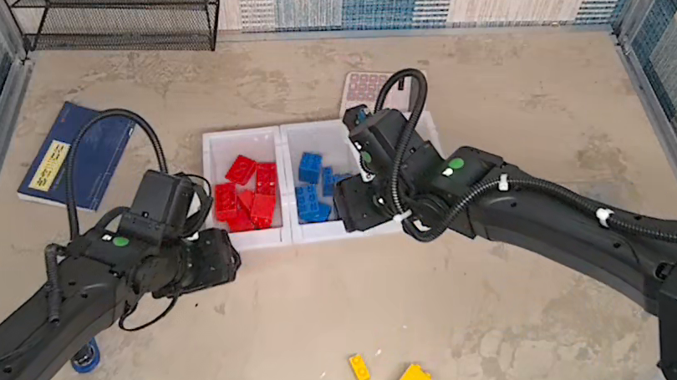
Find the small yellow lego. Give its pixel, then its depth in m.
(360, 367), 0.825 m
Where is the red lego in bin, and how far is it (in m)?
(239, 170), 1.009 m
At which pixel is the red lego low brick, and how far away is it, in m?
(267, 185), 0.996 m
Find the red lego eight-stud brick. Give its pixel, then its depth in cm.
(261, 210), 95.2 cm
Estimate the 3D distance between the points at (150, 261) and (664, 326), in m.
0.44
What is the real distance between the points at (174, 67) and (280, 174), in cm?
36.1
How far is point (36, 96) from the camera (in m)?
1.14
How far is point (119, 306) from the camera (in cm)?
58.7
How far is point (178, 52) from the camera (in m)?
1.21
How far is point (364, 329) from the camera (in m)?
0.88
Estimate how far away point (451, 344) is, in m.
0.86
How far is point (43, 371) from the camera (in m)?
0.50
